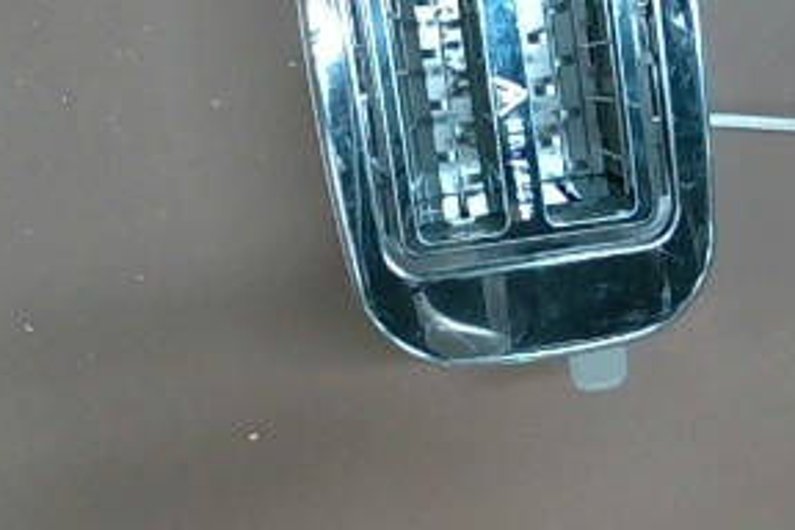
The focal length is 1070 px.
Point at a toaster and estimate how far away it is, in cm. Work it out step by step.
Position in the image: (501, 51)
Edge pixels: (309, 76), (697, 25)
Span in pixels = √((697 - 309)² + (76 - 25)²) = 391 px
Physical span ≈ 15.5 cm
Depth = focal length × physical span / span in pixels = 1070 × 15.5 / 391 = 42.4 cm
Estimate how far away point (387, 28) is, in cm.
42.2
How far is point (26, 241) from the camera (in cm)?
61.6
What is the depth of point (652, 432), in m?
0.632
